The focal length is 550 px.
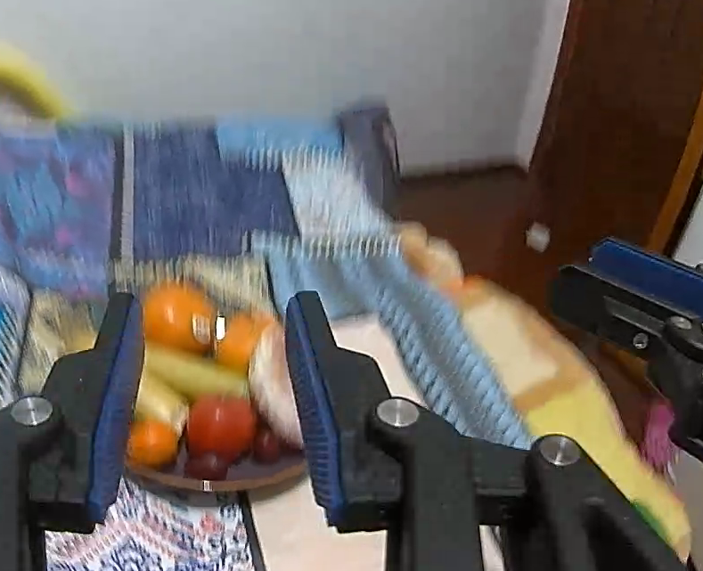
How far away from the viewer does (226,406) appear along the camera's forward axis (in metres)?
0.353

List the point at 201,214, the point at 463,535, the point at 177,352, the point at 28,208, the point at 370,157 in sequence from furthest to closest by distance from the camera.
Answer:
the point at 370,157 > the point at 201,214 > the point at 28,208 > the point at 177,352 > the point at 463,535

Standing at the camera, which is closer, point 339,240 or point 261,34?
point 339,240

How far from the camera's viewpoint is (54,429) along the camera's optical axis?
7.5 cm

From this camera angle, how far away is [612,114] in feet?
6.301

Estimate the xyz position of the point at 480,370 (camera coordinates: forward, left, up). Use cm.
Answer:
(51.2, -12.5, -8.3)

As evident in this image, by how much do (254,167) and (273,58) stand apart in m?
0.951

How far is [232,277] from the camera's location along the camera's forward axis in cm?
54.8

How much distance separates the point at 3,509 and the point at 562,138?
7.821ft

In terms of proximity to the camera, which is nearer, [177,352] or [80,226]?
[177,352]

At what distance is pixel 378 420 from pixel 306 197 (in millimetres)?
612

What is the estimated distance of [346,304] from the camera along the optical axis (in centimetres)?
55.9

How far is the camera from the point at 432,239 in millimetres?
1902

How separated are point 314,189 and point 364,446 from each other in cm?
62.9

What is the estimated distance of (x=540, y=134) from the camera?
225.9 centimetres

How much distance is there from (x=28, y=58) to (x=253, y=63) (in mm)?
639

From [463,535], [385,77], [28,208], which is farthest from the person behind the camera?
[385,77]

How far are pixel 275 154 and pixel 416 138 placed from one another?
1.396 m

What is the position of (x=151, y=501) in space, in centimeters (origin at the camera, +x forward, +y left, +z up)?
(33.2, 12.3, -15.1)

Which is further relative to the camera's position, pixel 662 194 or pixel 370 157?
pixel 662 194

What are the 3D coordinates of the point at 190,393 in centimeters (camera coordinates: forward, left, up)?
(38.7, 11.4, -8.2)

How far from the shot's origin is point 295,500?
1.197 ft

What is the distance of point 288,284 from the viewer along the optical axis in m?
0.572
